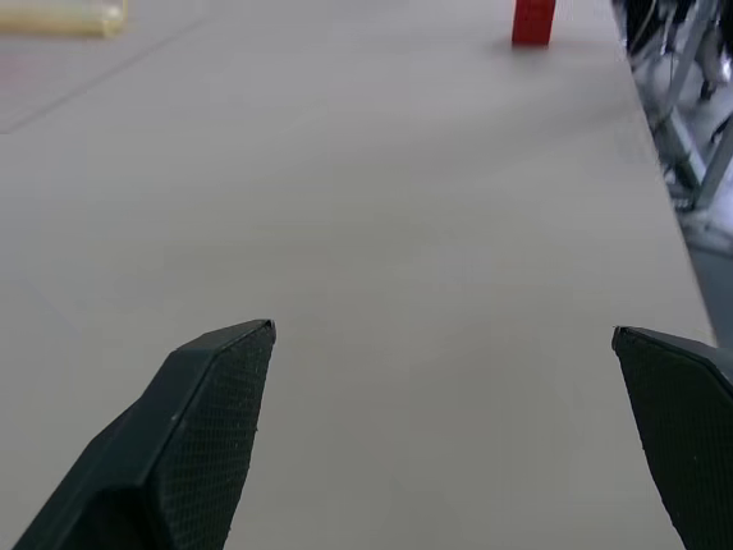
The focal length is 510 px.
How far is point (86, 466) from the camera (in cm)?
5.8
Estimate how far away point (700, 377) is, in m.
0.07
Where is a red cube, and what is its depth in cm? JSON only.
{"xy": [534, 21], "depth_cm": 43.6}
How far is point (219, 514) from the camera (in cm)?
7.2
